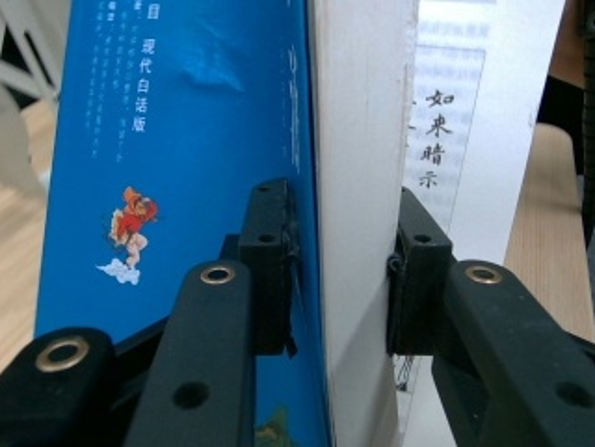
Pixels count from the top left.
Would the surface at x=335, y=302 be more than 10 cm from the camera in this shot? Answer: No.
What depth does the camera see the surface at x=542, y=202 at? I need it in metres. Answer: Approximately 0.333 m.
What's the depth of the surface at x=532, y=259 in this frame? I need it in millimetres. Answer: Approximately 288 mm.
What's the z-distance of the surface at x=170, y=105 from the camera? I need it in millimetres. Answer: Approximately 157 mm.
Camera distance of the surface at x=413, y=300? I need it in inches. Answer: Approximately 3.2 in.
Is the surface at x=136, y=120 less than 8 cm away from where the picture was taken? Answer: No.
